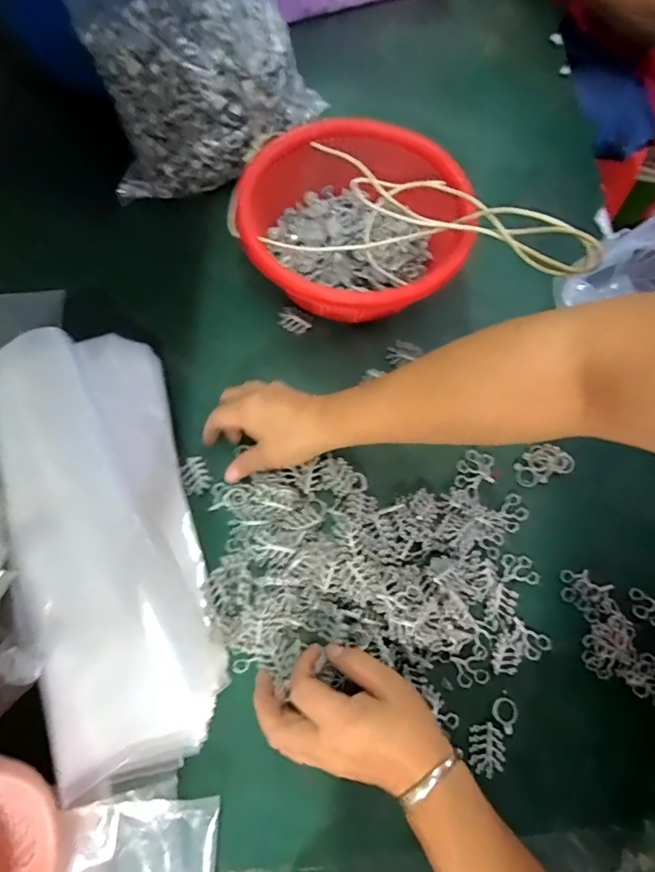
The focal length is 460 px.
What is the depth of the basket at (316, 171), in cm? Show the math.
Opposite edges: (234, 209), (472, 209)
Physical size ≈ 24.4 cm
Size in the image = 472 - 234 = 238 px
Distance from the camera = focal length * physical size / size in the image = 460 * 24.4 / 238 = 47.2 cm
